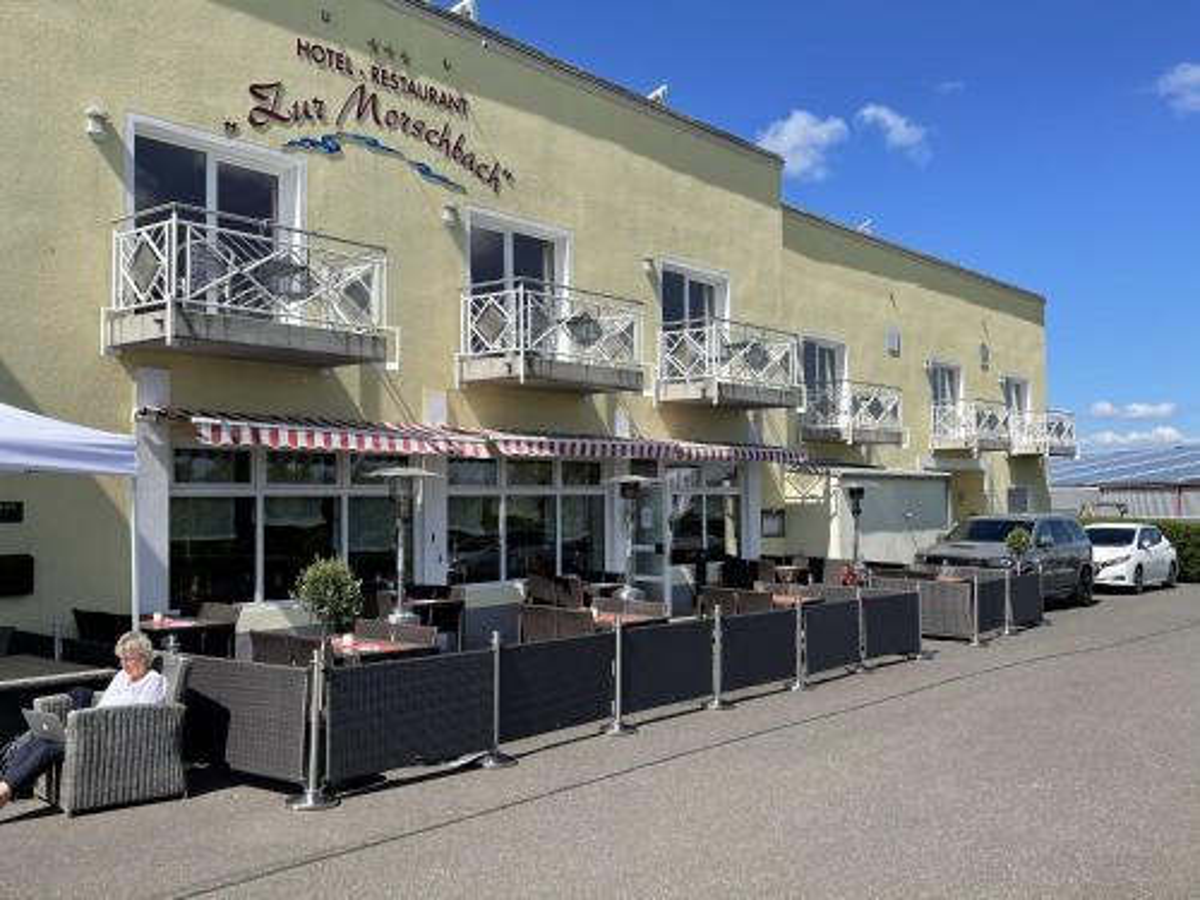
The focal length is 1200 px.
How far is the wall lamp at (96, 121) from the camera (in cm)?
1122.7
